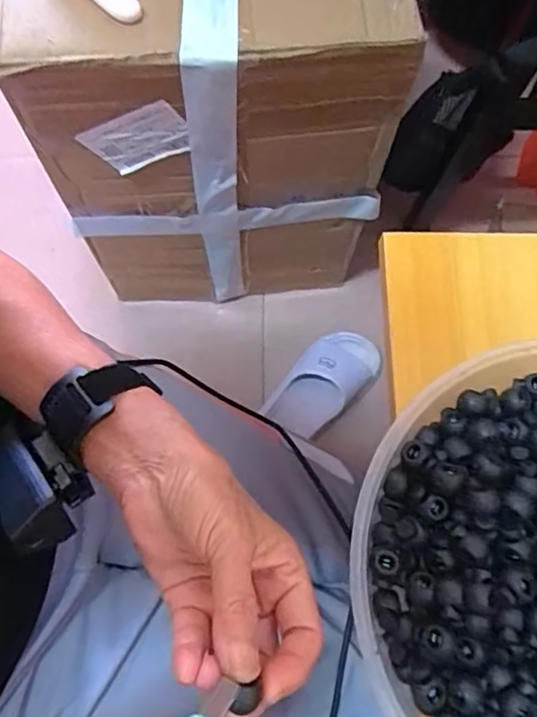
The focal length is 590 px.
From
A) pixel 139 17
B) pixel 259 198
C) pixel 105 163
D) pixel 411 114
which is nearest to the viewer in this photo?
pixel 139 17

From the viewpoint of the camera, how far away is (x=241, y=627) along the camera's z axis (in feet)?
0.803

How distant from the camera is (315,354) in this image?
2.695 ft

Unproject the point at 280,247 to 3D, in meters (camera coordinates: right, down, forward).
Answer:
(0.015, -0.147, 0.764)

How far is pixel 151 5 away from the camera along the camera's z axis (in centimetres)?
43.3

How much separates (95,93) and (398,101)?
263 mm

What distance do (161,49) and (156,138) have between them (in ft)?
0.328

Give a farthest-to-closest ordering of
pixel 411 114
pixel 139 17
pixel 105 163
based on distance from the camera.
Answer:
pixel 411 114 → pixel 105 163 → pixel 139 17

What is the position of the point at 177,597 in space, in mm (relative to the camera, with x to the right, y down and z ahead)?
(-44, 112, 283)

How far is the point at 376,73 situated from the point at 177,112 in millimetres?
167

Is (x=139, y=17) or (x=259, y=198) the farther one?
(x=259, y=198)

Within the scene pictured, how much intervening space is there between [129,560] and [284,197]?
1.309 feet

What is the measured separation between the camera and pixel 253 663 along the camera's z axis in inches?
9.40

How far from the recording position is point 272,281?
33.89 inches

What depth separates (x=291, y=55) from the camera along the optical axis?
438mm

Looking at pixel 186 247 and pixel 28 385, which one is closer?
pixel 28 385

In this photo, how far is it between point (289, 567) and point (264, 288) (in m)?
0.621

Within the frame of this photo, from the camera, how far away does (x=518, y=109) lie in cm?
62.4

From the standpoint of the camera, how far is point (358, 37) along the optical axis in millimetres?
430

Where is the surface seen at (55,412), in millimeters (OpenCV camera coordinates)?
(-111, 27, 300)

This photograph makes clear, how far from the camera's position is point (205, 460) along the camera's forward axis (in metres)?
0.284

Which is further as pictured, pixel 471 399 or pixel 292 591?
pixel 471 399

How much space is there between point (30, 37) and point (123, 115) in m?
0.090
